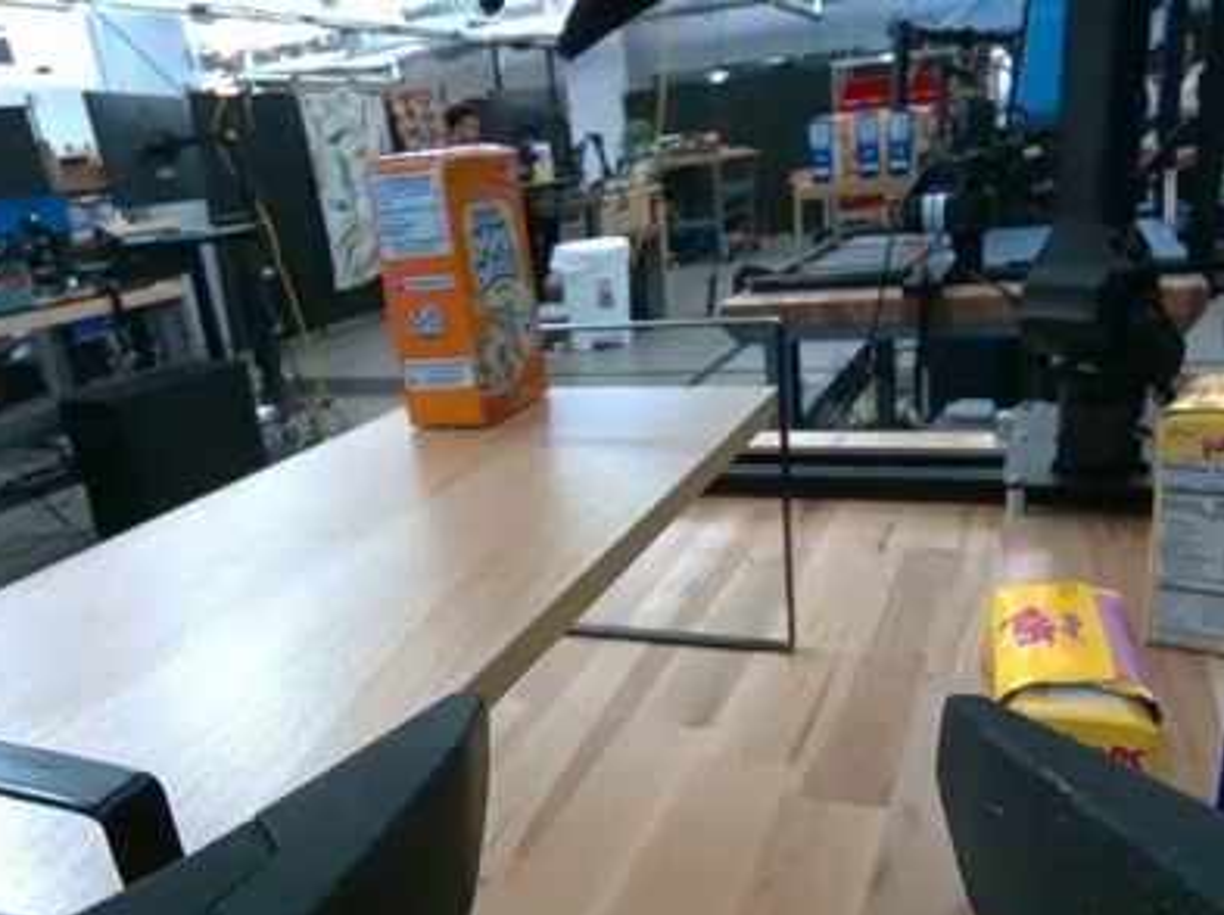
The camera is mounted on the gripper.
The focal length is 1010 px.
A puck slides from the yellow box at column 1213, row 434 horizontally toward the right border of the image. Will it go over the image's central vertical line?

no

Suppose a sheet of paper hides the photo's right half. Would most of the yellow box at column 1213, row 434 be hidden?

yes

